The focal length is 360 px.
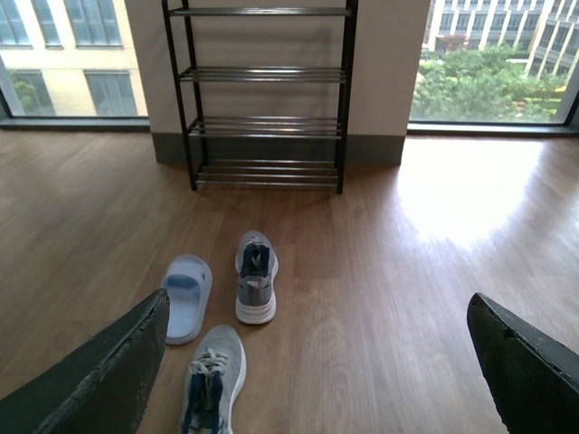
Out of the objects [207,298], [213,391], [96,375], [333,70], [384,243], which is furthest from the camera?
[333,70]

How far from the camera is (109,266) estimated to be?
2.874 feet

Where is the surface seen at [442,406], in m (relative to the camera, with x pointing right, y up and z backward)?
(0.256, -0.310, -0.598)

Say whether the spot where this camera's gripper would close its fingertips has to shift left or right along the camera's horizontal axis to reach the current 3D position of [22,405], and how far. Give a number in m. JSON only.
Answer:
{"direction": "left", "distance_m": 0.052}

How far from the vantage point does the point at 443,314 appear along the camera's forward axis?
0.763m

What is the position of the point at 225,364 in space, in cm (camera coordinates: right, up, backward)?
(-10.2, -22.8, -57.1)

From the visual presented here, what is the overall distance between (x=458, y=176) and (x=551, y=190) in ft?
1.002

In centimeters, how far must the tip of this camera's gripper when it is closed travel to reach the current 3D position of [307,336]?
64.7

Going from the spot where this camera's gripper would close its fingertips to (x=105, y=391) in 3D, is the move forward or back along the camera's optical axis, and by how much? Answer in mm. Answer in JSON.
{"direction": "back", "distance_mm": 30}

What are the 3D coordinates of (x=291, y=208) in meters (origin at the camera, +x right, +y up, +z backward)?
(0.006, 0.040, -1.124)

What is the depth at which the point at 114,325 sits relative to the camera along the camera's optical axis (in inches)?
3.24

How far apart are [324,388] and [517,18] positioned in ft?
5.687

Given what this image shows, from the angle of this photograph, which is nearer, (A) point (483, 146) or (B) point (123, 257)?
(B) point (123, 257)

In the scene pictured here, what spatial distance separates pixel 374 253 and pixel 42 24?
171.8 cm

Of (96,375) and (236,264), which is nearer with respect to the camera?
(96,375)

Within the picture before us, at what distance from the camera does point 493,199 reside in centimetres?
118.9

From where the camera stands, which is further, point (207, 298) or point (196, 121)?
point (196, 121)

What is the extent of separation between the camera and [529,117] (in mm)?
1732

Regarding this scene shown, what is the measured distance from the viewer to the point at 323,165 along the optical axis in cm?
139.1

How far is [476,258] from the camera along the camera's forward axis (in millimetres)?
922

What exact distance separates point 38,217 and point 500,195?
146.4 centimetres

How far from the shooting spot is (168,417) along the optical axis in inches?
23.16

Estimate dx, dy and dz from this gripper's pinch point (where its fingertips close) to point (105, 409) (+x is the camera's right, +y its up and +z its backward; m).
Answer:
(-0.045, -0.015, 0.029)

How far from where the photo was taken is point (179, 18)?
1.117 metres

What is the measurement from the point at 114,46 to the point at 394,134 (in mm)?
1282

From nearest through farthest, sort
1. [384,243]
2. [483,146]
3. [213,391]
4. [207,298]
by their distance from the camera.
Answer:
[213,391] → [207,298] → [384,243] → [483,146]

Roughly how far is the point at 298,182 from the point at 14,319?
34.66 inches
